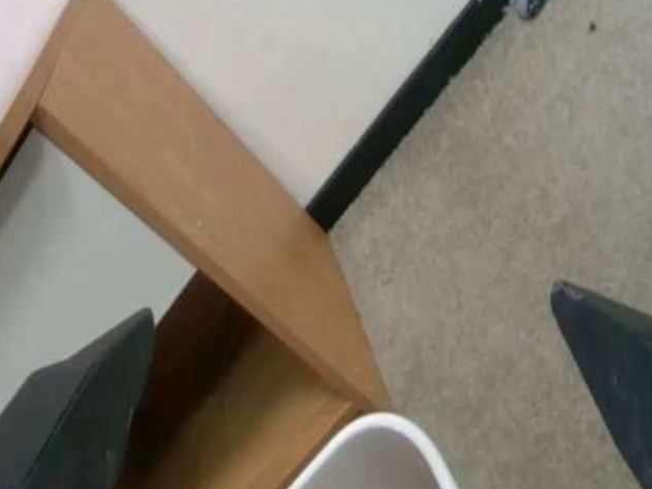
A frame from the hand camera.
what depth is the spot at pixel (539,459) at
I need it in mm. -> 470 millimeters
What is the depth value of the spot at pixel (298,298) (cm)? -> 56.7 centimeters
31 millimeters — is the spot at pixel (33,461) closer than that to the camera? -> no
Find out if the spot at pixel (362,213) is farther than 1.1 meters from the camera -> no
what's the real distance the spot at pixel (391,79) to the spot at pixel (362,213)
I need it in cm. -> 17.2 centimeters
